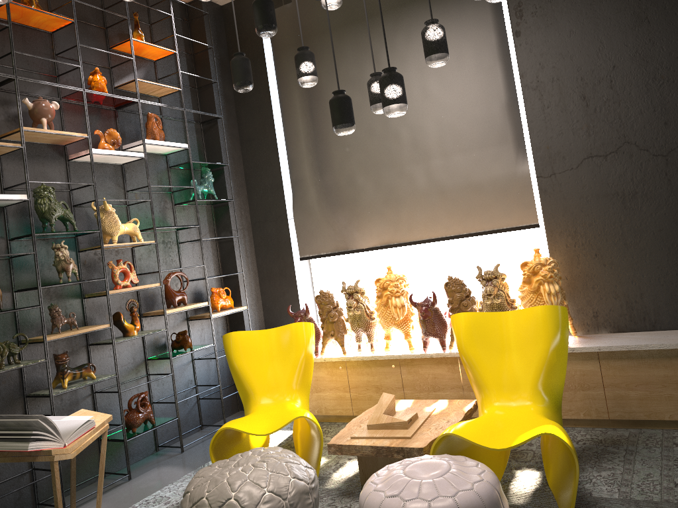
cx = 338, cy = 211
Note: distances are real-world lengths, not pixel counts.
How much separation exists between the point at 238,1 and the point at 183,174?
1.85 metres

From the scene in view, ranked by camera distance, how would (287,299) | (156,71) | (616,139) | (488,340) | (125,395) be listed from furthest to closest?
(287,299), (156,71), (125,395), (616,139), (488,340)

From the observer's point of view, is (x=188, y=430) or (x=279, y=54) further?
(x=279, y=54)

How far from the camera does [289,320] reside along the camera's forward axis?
553cm

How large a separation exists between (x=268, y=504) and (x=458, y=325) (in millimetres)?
1413

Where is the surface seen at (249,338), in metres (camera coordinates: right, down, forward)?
(-0.62, 0.88, 4.08)

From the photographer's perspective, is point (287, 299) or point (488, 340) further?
point (287, 299)

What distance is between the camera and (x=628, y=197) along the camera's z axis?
3.92 meters

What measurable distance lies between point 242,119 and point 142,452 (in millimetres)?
3088

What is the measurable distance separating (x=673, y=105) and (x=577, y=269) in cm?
124

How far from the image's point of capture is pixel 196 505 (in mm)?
2690

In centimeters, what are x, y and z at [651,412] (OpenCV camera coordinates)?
(188, 121, 352)

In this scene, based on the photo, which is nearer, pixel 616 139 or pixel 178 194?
pixel 616 139

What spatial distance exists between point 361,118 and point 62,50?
2413mm

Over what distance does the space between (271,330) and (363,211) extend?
1.46 metres

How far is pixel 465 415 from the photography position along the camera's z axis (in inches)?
134

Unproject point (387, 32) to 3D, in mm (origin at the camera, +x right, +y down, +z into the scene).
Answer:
(410, -1529, 5001)

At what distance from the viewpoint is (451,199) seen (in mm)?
4732

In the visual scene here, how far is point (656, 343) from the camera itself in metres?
3.48

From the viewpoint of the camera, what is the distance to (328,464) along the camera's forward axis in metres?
3.73

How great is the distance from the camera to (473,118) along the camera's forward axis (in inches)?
183

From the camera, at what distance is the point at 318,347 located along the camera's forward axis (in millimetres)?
4670

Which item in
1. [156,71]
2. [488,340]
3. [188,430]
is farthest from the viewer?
[156,71]
